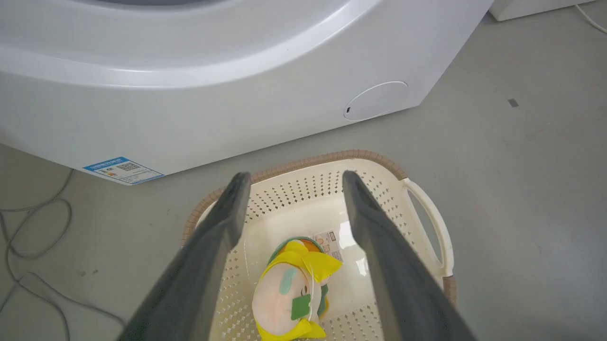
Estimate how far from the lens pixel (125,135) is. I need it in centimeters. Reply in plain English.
Around 30.8 cm.
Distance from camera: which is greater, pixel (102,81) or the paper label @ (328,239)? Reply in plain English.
The paper label @ (328,239), I'd say.
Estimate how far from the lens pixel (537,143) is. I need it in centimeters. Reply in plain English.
About 44.7 cm.
